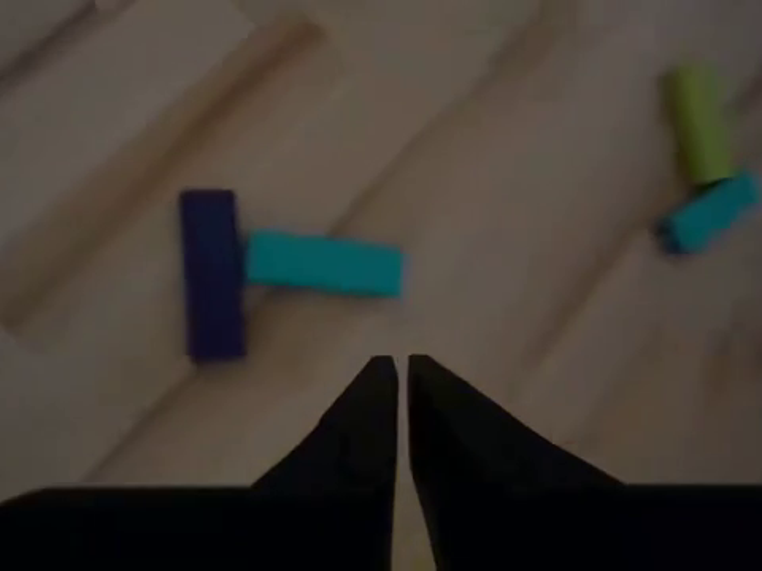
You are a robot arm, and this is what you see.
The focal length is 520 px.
What's your best estimate of how long the cyan block located at column 323, row 264 is? Use centimeters. No need to be exact. Format: JSON
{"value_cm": 8}
Can the hand, opened 5 cm, get around the cyan block located at column 323, row 264? Format: JSON
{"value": true}
Roughly how far is the cyan block located at column 323, row 264 from the purple block located at column 210, row 273 in the actual scene? Use centimeters. No need to be exact. Format: JSON
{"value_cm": 5}
